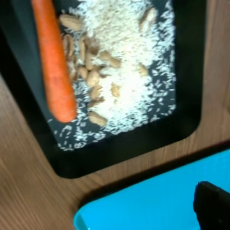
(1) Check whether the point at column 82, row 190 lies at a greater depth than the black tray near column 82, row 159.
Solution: yes
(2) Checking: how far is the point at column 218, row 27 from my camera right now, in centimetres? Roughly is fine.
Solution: The depth is 25 centimetres.
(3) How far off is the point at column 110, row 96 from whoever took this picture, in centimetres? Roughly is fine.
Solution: The depth is 24 centimetres.
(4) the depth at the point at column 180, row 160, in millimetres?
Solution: The camera is 361 millimetres from the point at column 180, row 160.
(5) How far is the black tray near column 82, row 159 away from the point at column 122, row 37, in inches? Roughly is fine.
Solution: Looks like 6 inches.
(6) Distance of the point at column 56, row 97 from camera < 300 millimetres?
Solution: yes
